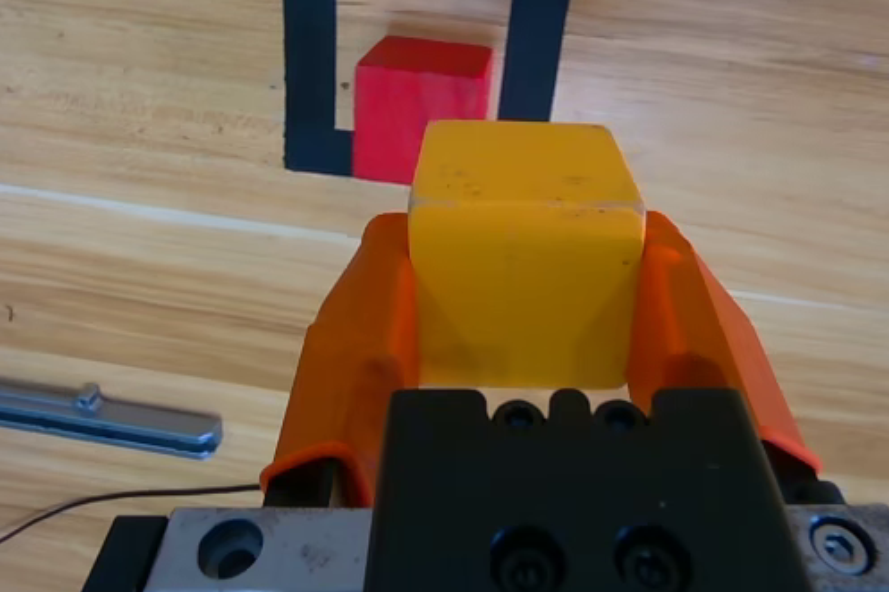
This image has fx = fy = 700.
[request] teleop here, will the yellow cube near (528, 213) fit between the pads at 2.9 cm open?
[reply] nope
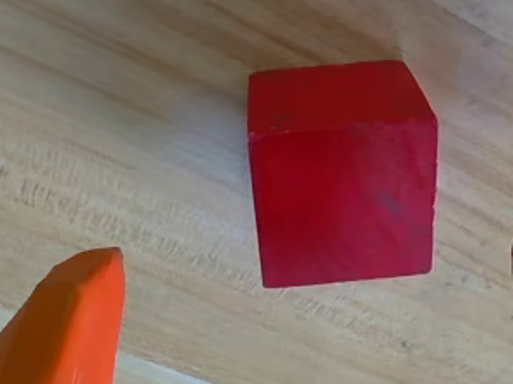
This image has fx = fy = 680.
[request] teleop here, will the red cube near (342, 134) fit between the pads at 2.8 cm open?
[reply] nope
